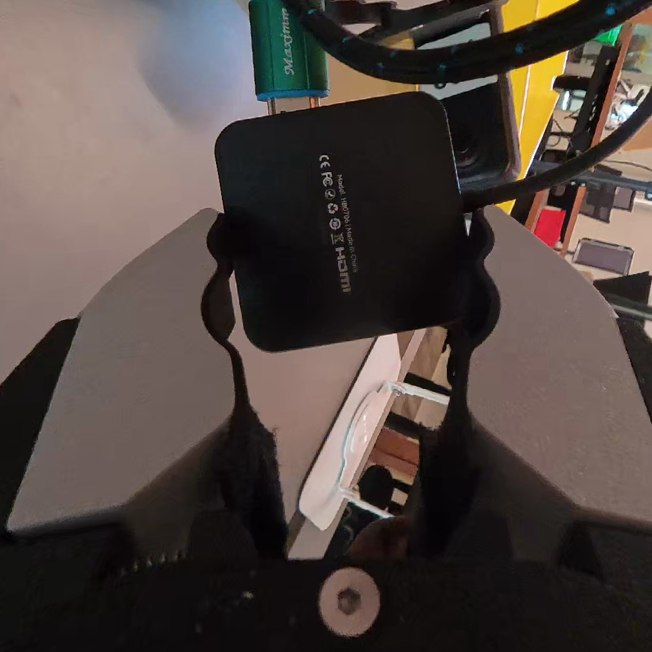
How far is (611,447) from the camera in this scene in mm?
71

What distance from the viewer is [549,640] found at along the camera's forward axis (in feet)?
0.170

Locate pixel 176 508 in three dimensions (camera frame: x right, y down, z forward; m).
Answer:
(-0.019, 0.022, 0.072)

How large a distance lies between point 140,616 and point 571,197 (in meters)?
2.881

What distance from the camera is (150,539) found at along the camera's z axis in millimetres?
71

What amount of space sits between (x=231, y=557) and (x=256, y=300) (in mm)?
78

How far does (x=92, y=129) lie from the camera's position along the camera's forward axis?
188 mm

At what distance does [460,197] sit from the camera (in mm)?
126

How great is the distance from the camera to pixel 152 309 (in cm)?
9.3

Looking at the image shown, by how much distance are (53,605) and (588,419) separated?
0.068 metres

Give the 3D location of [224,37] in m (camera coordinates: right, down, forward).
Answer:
(-0.047, -0.134, 0.225)

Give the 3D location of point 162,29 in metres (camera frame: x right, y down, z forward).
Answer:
(-0.065, -0.119, 0.195)

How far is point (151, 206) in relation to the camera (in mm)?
229

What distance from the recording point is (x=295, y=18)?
0.122 m

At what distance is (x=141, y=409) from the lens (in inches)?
3.07

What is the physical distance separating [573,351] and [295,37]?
0.102 meters
